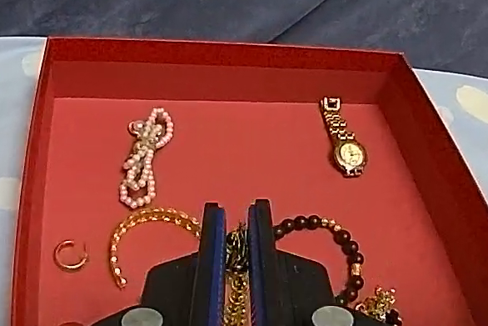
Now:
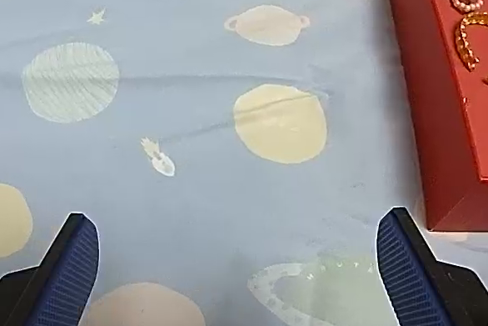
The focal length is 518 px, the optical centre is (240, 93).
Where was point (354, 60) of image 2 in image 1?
out of view
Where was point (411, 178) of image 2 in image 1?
out of view
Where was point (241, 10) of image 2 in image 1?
out of view
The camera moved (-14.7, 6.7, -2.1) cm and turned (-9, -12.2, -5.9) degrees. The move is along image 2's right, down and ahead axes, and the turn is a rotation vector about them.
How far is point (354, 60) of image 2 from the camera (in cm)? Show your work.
In image 1: out of view, so can't triangulate
Depth ≈ 27.1 cm
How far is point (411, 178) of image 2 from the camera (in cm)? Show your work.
In image 1: out of view, so can't triangulate
Depth ≈ 23.2 cm
